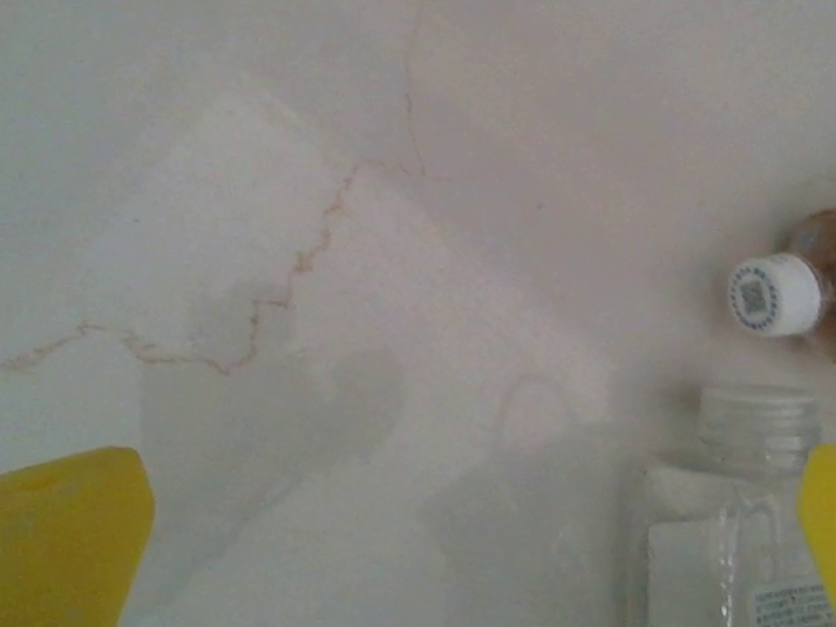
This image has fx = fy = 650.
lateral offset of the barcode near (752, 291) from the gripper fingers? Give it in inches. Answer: right 4.2 inches
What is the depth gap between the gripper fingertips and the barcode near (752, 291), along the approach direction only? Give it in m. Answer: 0.144 metres
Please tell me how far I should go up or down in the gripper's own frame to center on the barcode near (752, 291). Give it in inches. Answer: down 2.1 inches
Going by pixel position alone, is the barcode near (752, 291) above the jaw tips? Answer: yes
